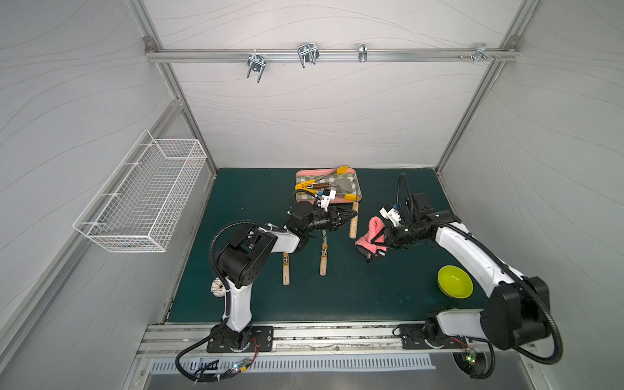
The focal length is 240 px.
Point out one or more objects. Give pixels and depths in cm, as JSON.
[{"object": "white wire basket", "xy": [141, 207], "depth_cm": 69.3}]
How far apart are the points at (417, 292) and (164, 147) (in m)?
1.01
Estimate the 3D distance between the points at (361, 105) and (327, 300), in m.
0.78
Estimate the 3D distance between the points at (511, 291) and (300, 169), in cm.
93.7
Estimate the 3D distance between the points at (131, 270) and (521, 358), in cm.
121.0
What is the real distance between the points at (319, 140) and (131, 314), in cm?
93.7
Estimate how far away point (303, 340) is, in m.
0.76
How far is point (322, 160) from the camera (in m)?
1.22
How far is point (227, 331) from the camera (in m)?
0.64
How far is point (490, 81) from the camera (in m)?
0.91
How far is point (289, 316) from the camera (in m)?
0.80
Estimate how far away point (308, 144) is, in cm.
114.0
